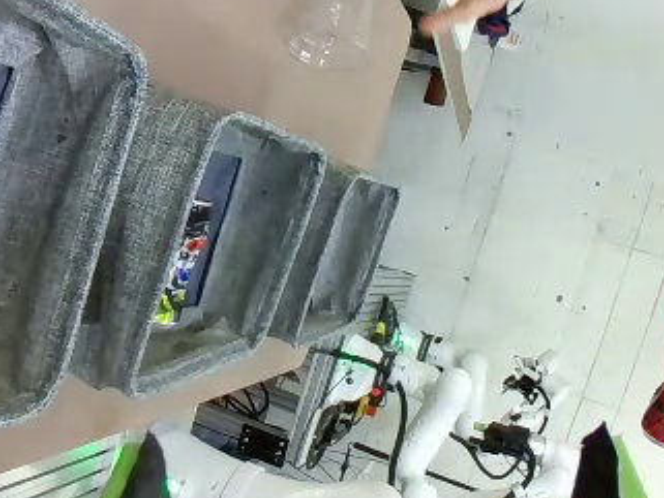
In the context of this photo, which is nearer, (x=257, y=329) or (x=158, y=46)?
(x=158, y=46)

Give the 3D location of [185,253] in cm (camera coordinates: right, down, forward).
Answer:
(-13.7, 0.4, 69.2)

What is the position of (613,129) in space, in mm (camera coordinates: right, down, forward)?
(1473, -632, 3722)

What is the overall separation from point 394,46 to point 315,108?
0.941 ft

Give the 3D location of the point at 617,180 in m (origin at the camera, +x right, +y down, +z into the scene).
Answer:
(1.486, -0.359, 3.716)

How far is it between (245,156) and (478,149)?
3310 mm

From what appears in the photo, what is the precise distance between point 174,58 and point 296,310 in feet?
1.185

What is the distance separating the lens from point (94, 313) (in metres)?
0.516

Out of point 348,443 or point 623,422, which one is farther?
point 623,422

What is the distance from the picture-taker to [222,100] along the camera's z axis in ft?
2.219

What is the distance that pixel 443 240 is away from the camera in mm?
3926

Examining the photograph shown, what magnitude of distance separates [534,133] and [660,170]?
70.0 cm

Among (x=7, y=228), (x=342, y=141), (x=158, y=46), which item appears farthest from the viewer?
(x=342, y=141)

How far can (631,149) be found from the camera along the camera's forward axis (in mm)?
3698

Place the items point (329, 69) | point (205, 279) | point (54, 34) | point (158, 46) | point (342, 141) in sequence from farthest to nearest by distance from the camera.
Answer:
point (342, 141), point (329, 69), point (205, 279), point (158, 46), point (54, 34)

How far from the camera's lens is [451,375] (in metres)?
2.195

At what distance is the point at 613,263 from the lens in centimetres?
370.9

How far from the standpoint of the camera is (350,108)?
102.6 centimetres

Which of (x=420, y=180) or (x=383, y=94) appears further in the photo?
(x=420, y=180)

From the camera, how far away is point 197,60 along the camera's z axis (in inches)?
24.20

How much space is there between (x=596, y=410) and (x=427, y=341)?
1.176m

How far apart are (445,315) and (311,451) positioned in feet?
5.848

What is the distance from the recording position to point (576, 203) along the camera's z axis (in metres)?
3.772
